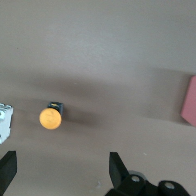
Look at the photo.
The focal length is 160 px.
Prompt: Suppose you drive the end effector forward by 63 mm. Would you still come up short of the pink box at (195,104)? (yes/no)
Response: Yes

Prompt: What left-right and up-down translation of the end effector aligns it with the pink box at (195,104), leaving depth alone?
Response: Move 249 mm to the right and 32 mm up.

